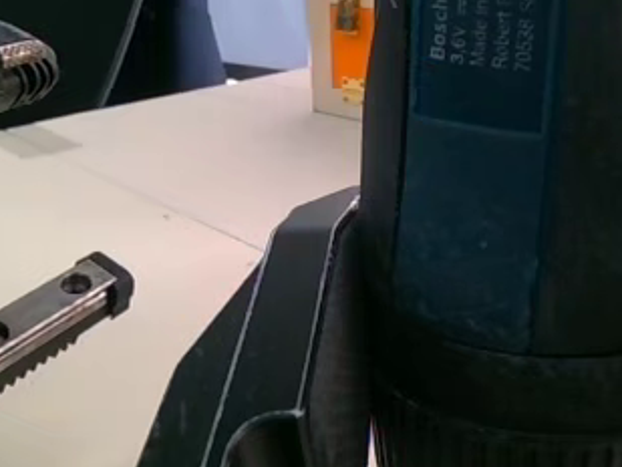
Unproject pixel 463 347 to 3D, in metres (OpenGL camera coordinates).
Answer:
(0.014, -0.011, -0.074)

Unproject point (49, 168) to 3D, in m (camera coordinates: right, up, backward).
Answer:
(-0.190, 0.049, -0.615)

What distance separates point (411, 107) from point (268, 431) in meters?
0.030

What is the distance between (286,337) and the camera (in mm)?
68

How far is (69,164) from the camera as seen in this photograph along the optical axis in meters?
0.623

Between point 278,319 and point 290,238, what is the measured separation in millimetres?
14

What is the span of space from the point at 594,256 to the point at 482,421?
20 millimetres

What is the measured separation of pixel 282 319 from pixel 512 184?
0.023 metres

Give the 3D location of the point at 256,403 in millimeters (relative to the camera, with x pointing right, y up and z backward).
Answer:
(-4, -13, -63)

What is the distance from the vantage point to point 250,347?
0.222 feet

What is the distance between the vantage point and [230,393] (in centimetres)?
6.5

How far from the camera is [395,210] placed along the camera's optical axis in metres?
0.075

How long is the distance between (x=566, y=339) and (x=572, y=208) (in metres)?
0.013

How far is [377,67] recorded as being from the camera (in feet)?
0.242

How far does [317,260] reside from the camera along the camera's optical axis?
0.078 m

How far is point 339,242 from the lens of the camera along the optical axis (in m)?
0.081

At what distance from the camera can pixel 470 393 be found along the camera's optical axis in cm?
7.5

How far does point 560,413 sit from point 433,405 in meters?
0.012
